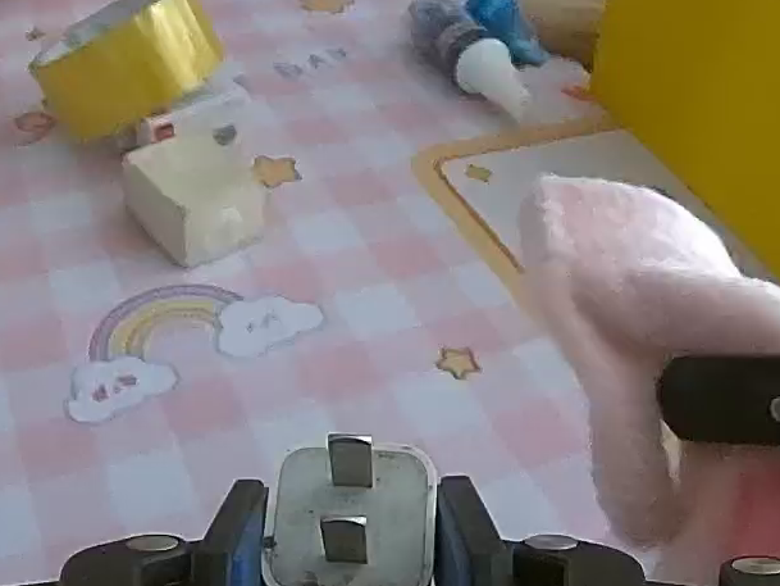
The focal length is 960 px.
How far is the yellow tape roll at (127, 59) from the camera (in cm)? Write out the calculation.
Real size ≈ 8.4 cm
Opposite edges: (50, 111), (206, 16)
Size in pixels = √((206 - 50)² + (111 - 16)²) = 183 px
Depth = focal length · real size / size in pixels = 960 · 8.4 / 183 = 44.1 cm
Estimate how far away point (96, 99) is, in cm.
41.5
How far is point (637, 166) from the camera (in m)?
0.47
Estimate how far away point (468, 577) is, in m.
0.11
